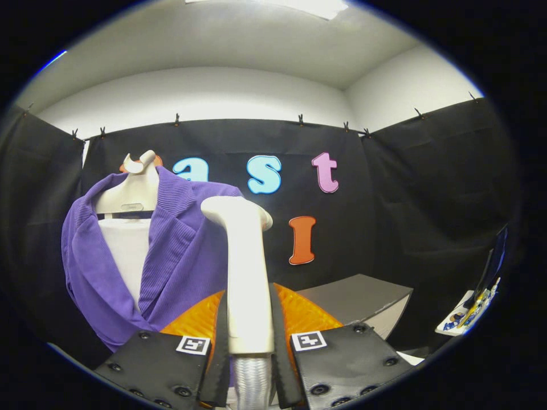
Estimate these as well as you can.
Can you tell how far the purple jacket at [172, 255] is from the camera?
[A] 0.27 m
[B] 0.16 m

A

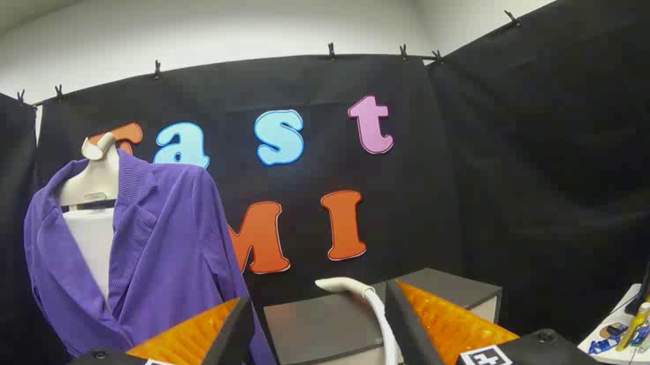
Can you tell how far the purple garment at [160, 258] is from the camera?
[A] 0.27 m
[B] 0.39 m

B

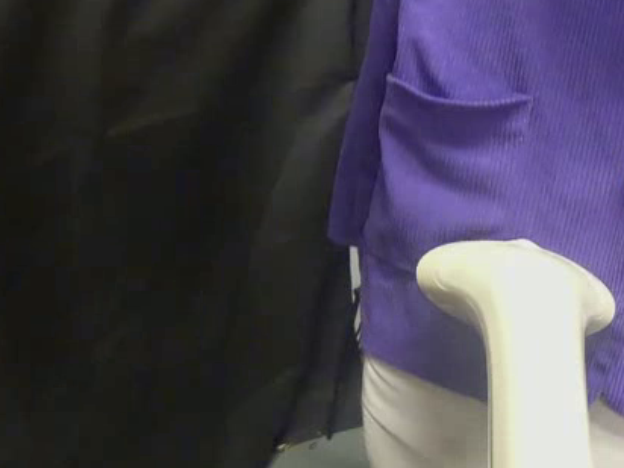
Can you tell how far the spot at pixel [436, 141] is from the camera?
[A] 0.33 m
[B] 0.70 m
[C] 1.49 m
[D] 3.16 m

A

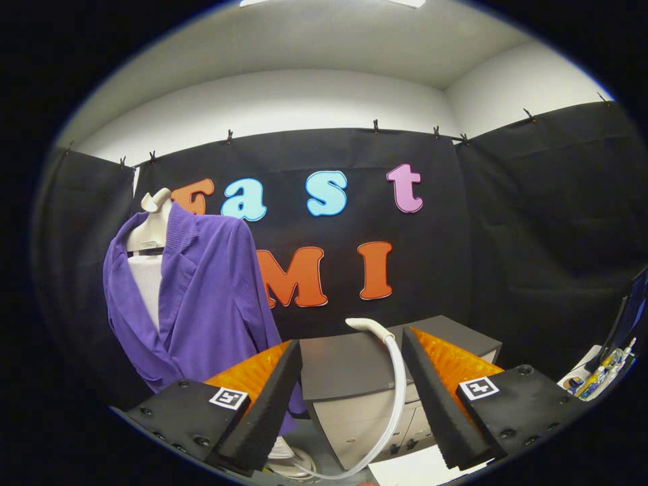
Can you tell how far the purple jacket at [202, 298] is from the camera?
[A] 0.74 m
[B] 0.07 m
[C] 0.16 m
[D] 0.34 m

D

